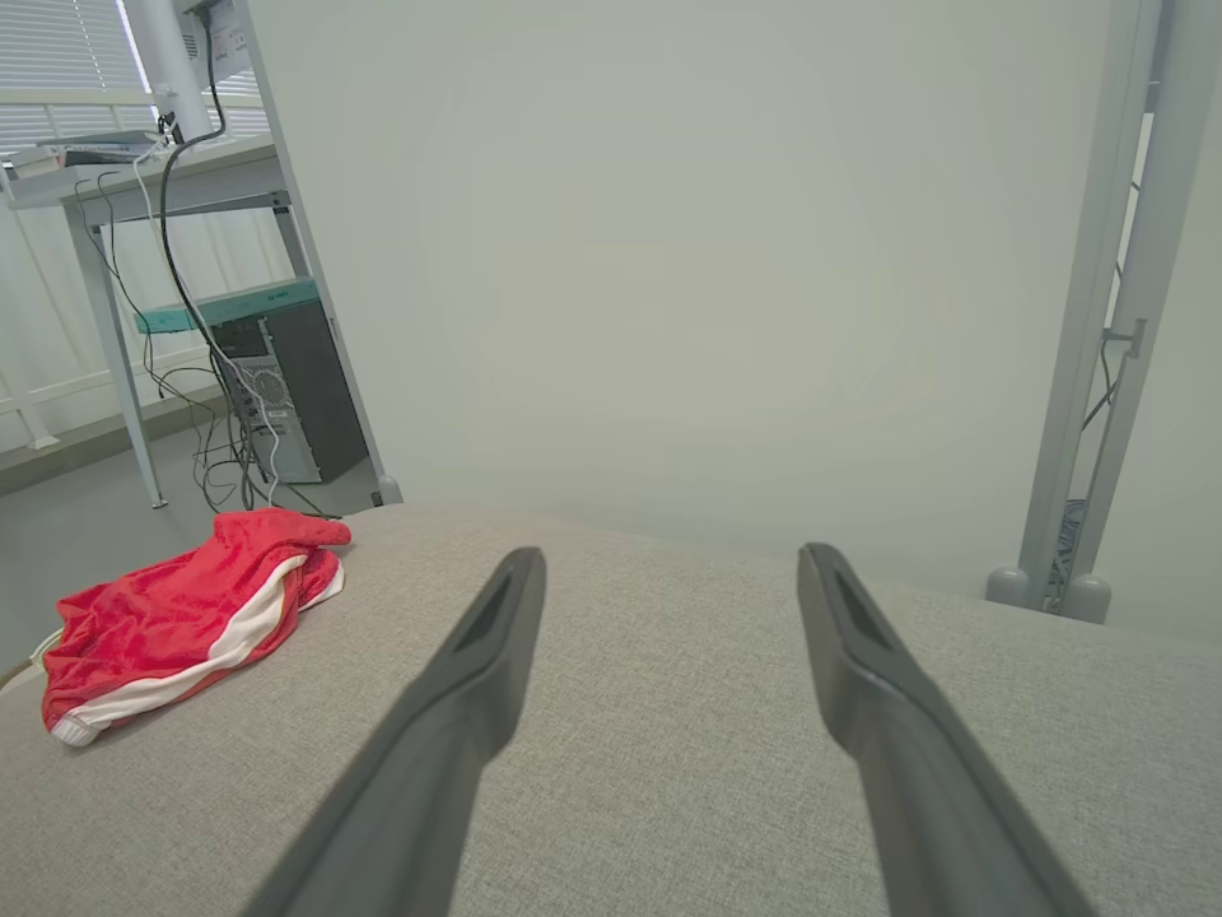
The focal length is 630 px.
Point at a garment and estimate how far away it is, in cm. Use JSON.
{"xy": [182, 617], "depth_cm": 42.3}
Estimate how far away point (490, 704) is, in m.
0.079
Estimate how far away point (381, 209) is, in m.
0.836
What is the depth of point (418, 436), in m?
1.005
